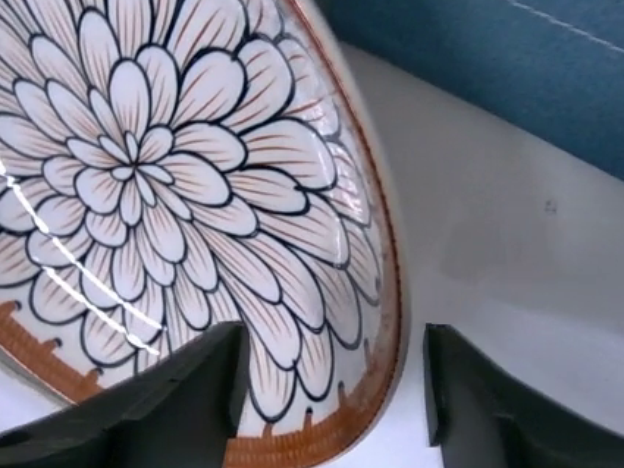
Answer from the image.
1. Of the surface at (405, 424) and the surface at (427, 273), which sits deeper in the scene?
the surface at (405, 424)
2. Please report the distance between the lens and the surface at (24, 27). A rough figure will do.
18 centimetres
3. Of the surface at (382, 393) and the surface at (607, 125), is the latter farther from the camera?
no
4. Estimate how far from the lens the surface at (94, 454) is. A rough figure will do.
7 centimetres
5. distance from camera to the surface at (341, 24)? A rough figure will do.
13 centimetres
